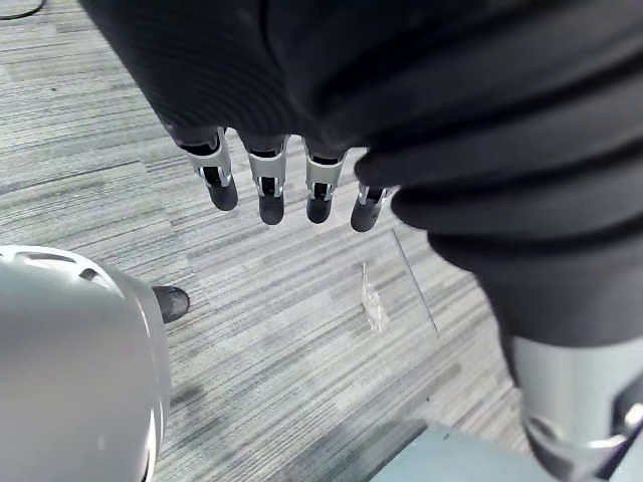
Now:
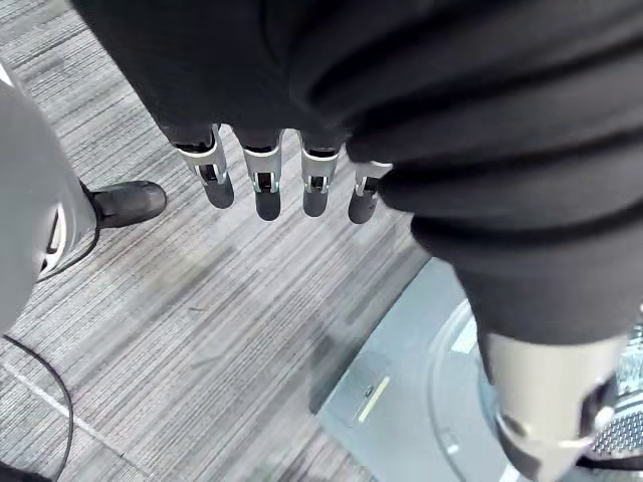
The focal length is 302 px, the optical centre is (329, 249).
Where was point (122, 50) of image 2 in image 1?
on the gripper
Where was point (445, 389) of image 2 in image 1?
out of view
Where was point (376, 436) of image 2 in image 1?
out of view
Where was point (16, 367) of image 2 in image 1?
out of view
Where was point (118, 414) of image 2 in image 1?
out of view
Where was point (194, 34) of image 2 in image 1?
on the gripper
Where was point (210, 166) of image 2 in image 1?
on the gripper
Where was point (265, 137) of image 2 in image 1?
on the gripper
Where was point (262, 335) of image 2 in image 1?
out of view
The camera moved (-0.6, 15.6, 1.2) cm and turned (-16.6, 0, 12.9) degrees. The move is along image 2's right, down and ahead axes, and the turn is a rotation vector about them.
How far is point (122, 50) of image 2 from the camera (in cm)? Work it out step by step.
In image 1: it moves with the camera, so can't triangulate
Estimated depth ≈ 6.2 cm
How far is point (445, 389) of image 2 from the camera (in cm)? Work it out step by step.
In image 1: out of view, so can't triangulate
Estimated depth ≈ 46.4 cm
